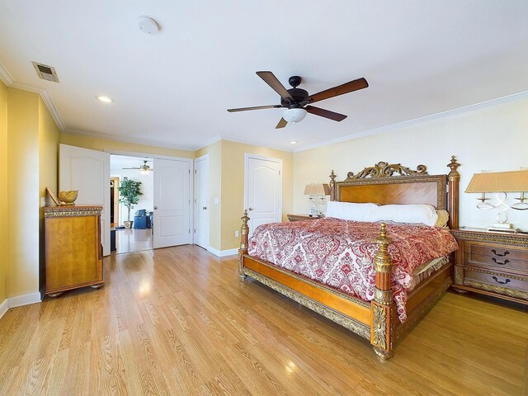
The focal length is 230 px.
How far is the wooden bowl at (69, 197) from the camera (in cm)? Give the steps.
Endpoints: (57, 197), (77, 197)
Physical size ≈ 25.7 cm
Apparent size = 77 - 57 = 20 px
Distance = focal length · physical size / apparent size = 230 · 25.7 / 20 = 295.6 cm
